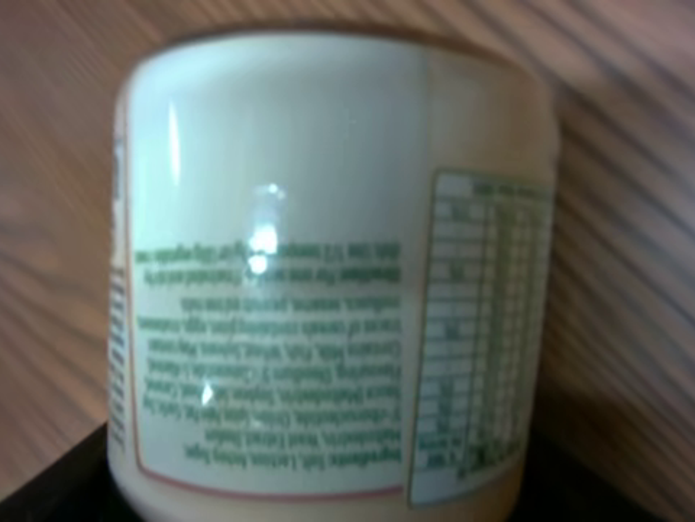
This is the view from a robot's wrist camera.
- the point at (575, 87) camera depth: 9.4 cm
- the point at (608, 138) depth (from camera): 9.2 cm
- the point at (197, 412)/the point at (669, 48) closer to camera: The point at (197, 412)
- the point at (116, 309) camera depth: 6.2 cm
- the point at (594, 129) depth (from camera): 9.3 cm
